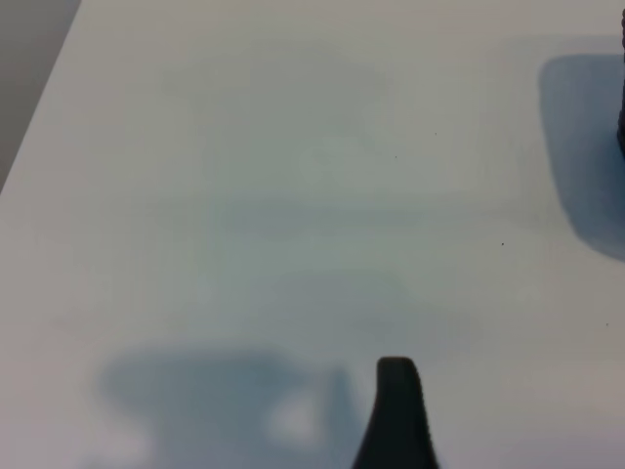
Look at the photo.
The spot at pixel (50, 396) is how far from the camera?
~0.294 metres

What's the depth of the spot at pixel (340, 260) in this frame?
~0.339 metres

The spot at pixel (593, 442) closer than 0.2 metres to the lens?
no

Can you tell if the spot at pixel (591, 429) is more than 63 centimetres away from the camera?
no

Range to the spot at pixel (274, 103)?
~0.419 metres

